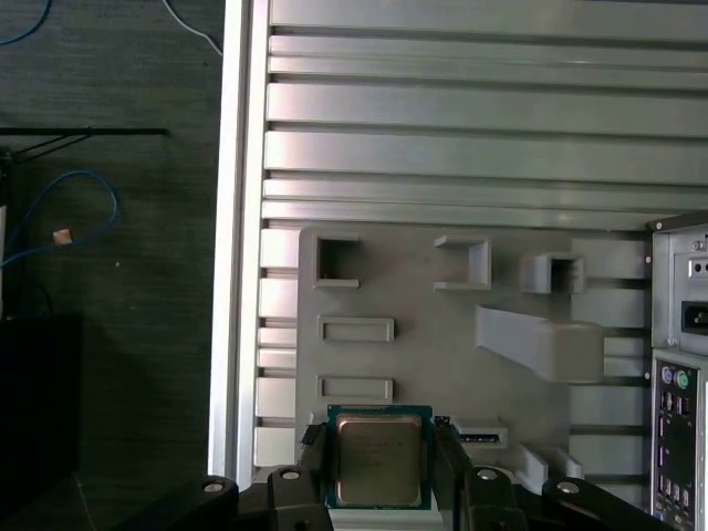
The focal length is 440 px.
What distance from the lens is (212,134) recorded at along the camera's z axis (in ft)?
3.983

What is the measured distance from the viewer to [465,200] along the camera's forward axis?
35.5 cm

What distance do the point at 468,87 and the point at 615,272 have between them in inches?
7.62

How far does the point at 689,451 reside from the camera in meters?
0.304

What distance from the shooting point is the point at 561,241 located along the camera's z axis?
350mm

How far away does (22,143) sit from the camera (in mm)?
1144

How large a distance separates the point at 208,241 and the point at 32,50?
742mm

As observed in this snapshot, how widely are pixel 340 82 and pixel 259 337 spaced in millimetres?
219

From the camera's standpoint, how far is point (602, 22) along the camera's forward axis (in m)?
0.359

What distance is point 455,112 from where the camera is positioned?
0.356 meters

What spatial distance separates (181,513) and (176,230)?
3.986 feet

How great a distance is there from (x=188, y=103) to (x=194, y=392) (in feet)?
2.625

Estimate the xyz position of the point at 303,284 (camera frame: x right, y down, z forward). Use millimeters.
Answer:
(-40, 11, 346)

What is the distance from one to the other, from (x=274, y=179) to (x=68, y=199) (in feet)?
3.704

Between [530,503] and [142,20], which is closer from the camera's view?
[530,503]

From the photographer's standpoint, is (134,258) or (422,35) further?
(134,258)

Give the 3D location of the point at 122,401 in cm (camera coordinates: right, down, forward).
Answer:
(-63.3, 35.4, 118.1)

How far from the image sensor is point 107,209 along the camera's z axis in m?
1.207

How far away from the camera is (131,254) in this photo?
1201 millimetres

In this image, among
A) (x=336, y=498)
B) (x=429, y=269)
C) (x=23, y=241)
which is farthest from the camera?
(x=23, y=241)

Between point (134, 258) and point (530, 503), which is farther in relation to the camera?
point (134, 258)

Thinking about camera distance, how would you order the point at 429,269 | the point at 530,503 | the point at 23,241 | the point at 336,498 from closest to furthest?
the point at 530,503 → the point at 336,498 → the point at 429,269 → the point at 23,241

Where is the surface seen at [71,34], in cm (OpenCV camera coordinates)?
(-80.1, -66.8, 122.4)
